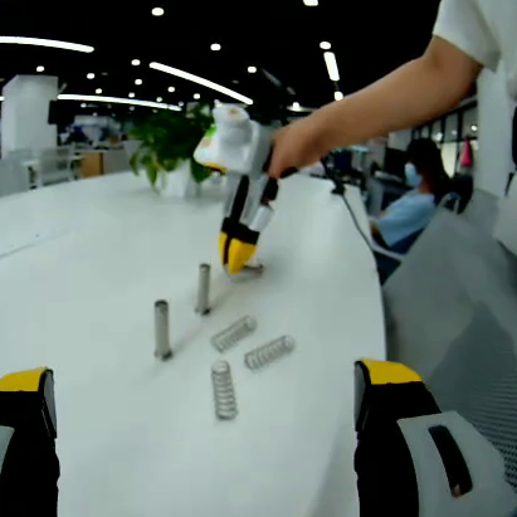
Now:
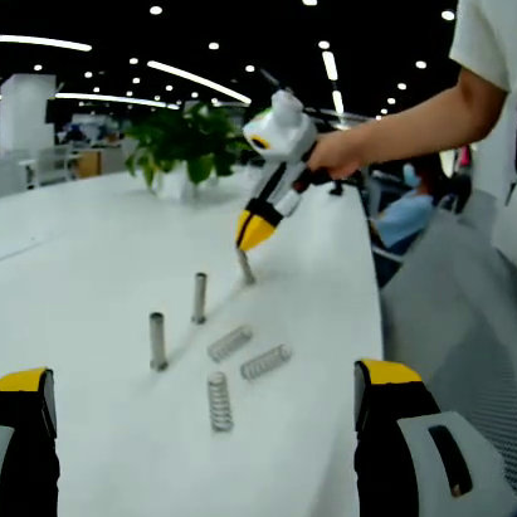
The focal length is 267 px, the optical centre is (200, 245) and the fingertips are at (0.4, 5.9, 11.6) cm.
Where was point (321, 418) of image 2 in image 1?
[323, 411]
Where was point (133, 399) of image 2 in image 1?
[136, 388]
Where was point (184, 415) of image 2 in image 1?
[188, 404]
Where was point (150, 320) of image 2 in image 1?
[155, 308]
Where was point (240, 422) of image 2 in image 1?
[244, 410]
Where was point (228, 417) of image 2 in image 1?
[232, 405]
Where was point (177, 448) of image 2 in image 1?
[181, 436]
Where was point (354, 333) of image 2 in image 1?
[356, 325]
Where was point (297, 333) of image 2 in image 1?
[299, 326]
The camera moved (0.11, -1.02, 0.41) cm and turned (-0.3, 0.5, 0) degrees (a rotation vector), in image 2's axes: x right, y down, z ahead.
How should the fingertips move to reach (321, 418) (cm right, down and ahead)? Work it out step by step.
Match in image 1: (323, 411)
Lens distortion: too large to triangulate
Depth ≈ 16.7 cm
Right of the camera ≈ 9.8 cm
Down from the camera ≈ 14.0 cm
From the fingertips = (right, down, depth) - fingertips = (9.8, 14.0, 16.7) - (0.4, 5.9, 11.6) = (9.4, 8.1, 5.1) cm
Would closing now pinch that exact spot? no
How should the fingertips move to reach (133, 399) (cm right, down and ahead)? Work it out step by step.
Match in image 1: (136, 388)
Lens distortion: too large to triangulate
Depth ≈ 18.5 cm
Right of the camera ≈ -5.3 cm
Down from the camera ≈ 12.4 cm
From the fingertips = (right, down, depth) - fingertips = (-5.3, 12.4, 18.5) - (0.4, 5.9, 11.6) = (-5.7, 6.5, 6.9) cm
Would closing now pinch that exact spot? no
